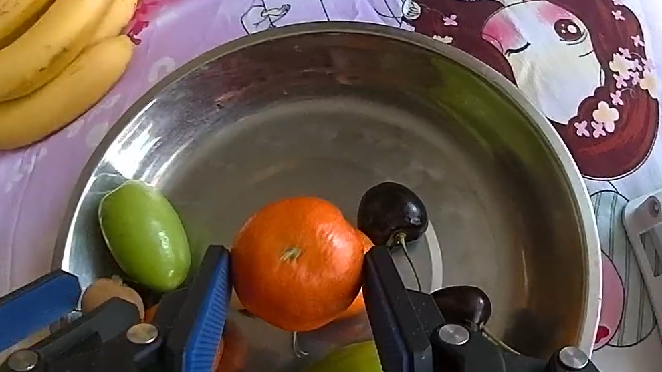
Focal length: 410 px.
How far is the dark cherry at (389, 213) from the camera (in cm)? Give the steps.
Actual size ≈ 2.9 cm
Endpoints: (366, 191), (416, 240)
Size in pixels = √((416 − 366)² + (240 − 191)²) = 70 px
Distance from the camera = focal length × actual size / size in pixels = 410 × 2.9 / 70 = 17.0 cm
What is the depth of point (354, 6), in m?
0.254
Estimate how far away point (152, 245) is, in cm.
16.6
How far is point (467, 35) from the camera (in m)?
0.217
